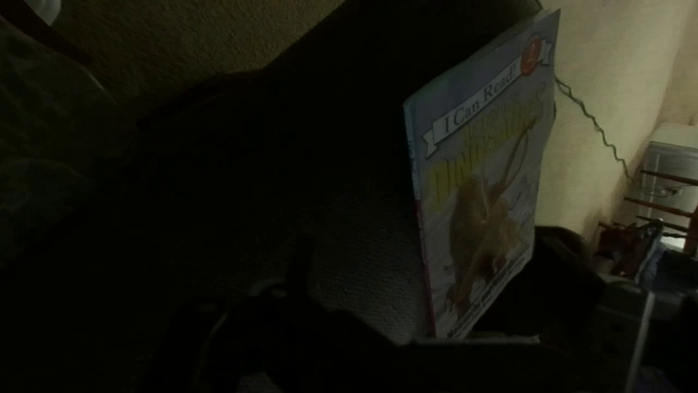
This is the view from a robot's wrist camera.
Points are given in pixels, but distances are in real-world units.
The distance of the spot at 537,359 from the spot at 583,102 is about 2.34 meters.
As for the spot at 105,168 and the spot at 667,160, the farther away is the spot at 667,160.
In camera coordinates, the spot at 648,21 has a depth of 2.27 meters.
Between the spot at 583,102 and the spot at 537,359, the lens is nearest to the spot at 537,359.
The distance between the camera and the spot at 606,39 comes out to 2.01 meters.
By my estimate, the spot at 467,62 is 0.22 meters from the camera.
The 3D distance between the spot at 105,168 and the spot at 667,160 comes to 3.64 meters.
